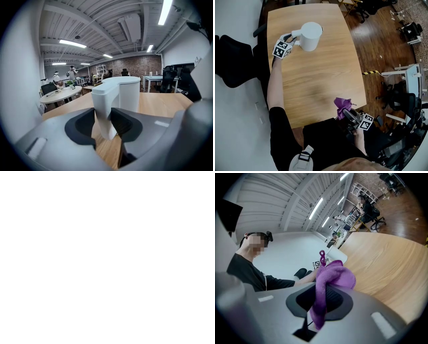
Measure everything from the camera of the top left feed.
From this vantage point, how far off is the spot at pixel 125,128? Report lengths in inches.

2.4 in from the camera.

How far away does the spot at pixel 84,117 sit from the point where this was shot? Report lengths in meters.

I'd estimate 0.065 m.

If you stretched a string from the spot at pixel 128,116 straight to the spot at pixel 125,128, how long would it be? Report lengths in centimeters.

I get 2.1 cm.

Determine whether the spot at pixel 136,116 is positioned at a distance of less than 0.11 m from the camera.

yes

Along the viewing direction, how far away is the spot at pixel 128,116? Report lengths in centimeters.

Roughly 6.1 cm.

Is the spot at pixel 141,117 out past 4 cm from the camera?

yes

